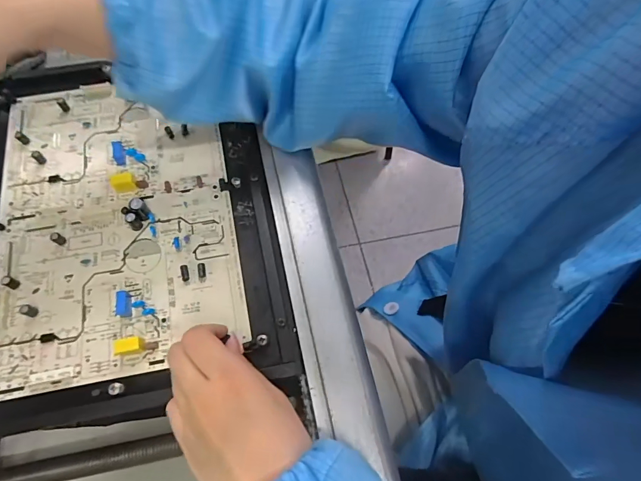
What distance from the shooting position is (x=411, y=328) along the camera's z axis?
0.47 m

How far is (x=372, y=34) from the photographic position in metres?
0.25

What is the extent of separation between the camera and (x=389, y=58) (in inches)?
9.65

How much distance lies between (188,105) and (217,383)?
19.6cm

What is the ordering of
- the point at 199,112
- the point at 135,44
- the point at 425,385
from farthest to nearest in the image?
the point at 425,385 → the point at 199,112 → the point at 135,44

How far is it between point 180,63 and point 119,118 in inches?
5.86

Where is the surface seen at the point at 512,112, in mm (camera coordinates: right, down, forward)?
(93, -63, 201)

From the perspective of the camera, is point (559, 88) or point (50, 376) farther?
point (50, 376)

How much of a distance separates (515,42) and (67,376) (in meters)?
0.35

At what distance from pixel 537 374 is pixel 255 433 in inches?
6.68

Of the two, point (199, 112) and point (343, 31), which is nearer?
point (343, 31)

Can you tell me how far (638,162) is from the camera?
0.620ft

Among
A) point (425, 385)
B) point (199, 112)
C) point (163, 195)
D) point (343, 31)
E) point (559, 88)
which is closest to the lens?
point (559, 88)

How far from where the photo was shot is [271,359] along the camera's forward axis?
287mm

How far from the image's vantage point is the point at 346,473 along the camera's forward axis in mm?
195

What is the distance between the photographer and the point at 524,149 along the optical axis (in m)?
0.20

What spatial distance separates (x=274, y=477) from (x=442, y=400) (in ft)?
0.88

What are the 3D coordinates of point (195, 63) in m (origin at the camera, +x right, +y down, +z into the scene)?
(-0.085, -0.119, 0.256)

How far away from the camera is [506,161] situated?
0.21m

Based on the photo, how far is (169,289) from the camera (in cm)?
30.2

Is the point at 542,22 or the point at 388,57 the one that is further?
the point at 388,57

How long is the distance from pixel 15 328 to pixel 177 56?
23.6 cm

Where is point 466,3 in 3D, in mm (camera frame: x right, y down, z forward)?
(79, -130, 223)
